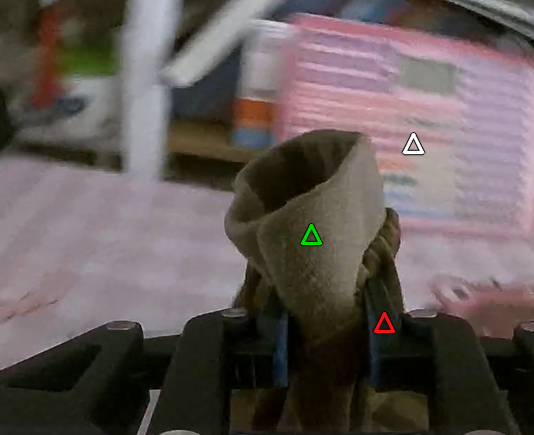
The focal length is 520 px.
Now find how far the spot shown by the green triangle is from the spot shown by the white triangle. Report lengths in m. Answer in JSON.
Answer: {"result_m": 0.457}
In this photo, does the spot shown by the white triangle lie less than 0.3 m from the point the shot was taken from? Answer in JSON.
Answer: {"result": false}
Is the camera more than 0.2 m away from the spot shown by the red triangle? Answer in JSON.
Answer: {"result": false}
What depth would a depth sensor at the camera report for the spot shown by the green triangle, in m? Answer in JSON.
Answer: {"result_m": 0.108}
